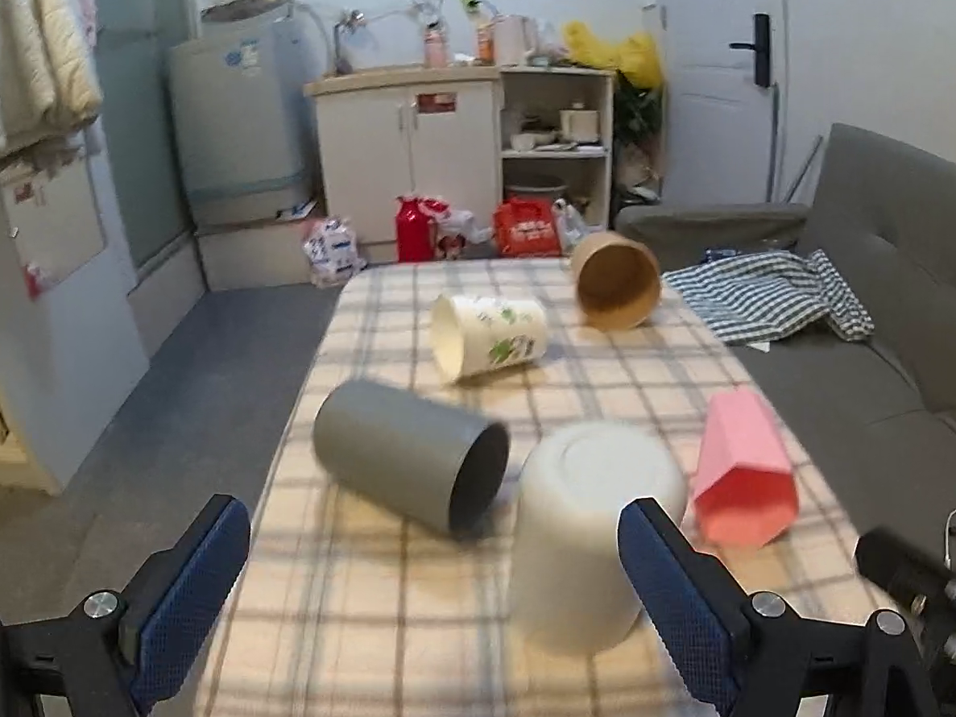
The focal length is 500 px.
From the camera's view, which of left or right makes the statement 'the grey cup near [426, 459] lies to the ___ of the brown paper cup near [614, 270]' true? left
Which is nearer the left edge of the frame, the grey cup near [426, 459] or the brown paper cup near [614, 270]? the grey cup
